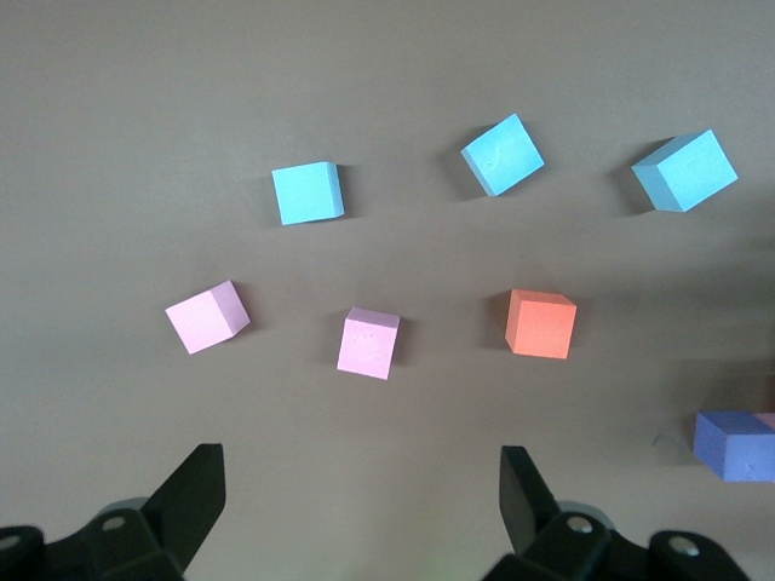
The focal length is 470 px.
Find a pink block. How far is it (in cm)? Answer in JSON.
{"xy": [211, 317], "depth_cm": 54.1}
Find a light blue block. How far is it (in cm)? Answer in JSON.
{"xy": [501, 156], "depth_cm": 48.2}
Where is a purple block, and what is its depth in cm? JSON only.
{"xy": [733, 442], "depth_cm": 53.5}
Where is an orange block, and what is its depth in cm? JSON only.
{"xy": [539, 327], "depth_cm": 51.7}
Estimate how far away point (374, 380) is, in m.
0.610
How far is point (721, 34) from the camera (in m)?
0.497
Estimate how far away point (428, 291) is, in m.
0.579
